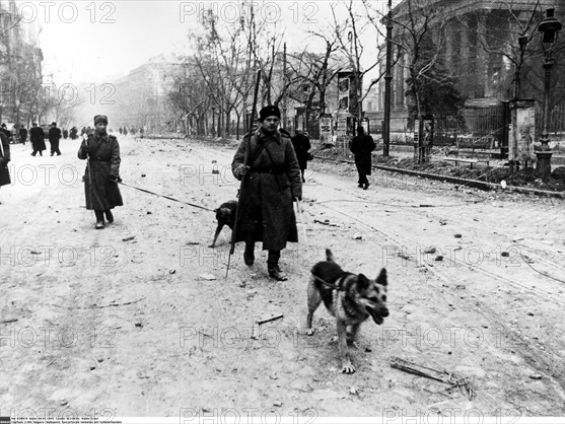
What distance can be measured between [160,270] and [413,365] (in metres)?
3.56

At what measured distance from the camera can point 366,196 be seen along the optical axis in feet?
43.2

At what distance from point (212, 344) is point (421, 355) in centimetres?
177

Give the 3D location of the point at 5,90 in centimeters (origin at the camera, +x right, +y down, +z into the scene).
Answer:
(-2356, -1031, 4327)

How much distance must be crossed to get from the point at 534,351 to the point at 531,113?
12125 millimetres

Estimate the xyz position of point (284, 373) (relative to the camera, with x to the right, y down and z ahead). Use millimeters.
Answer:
(15, 1241, 3916)

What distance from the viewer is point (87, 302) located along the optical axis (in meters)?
5.35

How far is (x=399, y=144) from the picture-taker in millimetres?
33961

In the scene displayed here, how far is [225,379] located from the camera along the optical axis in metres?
3.80

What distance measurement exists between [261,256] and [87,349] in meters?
3.32

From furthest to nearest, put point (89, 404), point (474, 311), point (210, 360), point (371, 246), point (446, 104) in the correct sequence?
point (446, 104), point (371, 246), point (474, 311), point (210, 360), point (89, 404)

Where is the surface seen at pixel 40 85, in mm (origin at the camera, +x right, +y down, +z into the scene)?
(-25449, -13257, 53417)

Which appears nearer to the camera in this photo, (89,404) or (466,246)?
(89,404)

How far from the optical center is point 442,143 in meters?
27.0

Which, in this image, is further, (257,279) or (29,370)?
(257,279)

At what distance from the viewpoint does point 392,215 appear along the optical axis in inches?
408

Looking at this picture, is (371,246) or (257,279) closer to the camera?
(257,279)

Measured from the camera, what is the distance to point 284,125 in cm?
4547

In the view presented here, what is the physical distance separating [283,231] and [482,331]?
237cm

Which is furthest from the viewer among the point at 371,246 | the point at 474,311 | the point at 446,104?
the point at 446,104

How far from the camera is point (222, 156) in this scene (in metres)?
28.8

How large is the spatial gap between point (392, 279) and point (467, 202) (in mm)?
6854

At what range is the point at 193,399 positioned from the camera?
139 inches
